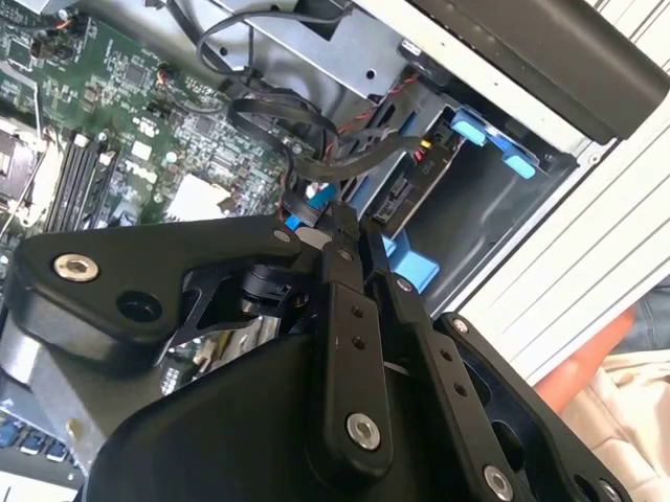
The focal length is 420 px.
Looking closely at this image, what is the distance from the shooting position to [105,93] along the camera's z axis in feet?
1.01

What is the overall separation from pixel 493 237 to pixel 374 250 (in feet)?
0.39

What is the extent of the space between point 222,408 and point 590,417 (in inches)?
27.85

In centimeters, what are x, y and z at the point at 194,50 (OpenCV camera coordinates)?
(-10.4, -14.9, 30.5)

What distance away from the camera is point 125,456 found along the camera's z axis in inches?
2.06

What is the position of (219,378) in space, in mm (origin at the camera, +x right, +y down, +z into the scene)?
(-19, 22, 70)

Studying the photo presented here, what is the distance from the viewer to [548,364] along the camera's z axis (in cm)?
50.2

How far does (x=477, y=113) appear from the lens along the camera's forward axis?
191 mm

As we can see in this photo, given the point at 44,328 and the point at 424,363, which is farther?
the point at 424,363

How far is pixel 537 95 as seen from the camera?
17.2 cm

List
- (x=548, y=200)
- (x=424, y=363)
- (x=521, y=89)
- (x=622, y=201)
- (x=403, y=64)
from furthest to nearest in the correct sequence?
(x=622, y=201), (x=403, y=64), (x=548, y=200), (x=521, y=89), (x=424, y=363)

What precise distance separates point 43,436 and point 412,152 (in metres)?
0.38

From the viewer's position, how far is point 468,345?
109 millimetres

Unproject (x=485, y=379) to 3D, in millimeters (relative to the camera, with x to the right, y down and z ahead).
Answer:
(38, 32, 103)

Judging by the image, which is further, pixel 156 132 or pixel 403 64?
pixel 156 132

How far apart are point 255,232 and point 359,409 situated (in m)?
0.06

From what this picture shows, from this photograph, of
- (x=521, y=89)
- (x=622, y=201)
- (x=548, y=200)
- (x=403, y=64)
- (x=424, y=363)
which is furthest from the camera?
(x=622, y=201)

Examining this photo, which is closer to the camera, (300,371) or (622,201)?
(300,371)

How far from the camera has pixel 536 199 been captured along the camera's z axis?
21.0 centimetres

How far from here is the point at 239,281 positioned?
10.5 centimetres

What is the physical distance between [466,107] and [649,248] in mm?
351

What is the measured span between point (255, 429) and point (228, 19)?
21.4cm

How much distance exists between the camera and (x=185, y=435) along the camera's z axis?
0.191ft
